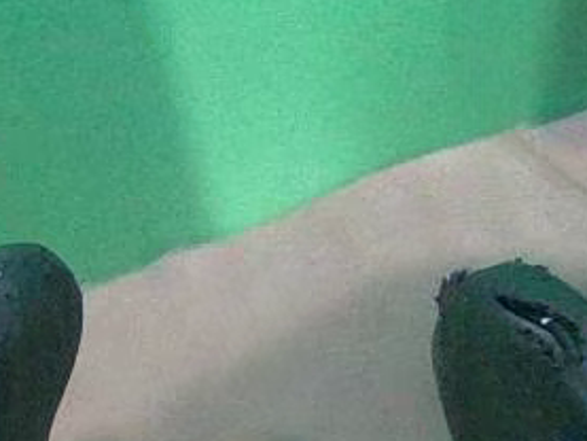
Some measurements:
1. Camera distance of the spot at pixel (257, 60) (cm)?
~32.8 centimeters
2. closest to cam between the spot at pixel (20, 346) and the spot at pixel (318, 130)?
The spot at pixel (20, 346)
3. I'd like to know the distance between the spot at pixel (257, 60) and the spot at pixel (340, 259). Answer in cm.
~8.3 centimeters
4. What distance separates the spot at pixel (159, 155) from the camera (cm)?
~33.2 centimeters
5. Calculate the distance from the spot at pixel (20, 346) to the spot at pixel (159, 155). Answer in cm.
~26.0 centimeters
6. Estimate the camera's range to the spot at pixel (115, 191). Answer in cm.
~33.2 centimeters
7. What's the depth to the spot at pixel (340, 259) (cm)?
~34.2 centimeters
